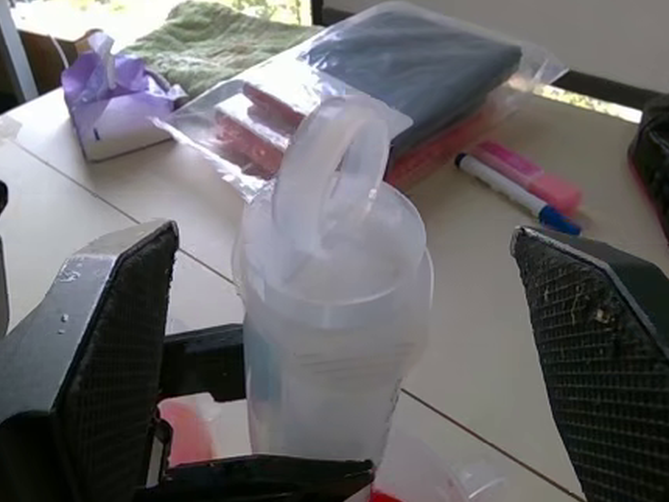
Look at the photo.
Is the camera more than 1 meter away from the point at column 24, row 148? no
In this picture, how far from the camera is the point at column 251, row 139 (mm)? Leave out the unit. 536
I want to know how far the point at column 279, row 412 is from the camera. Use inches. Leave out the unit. 5.6
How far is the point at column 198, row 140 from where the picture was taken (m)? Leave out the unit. 0.585
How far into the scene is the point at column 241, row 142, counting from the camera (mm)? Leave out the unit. 548
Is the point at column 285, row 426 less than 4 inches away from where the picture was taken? no
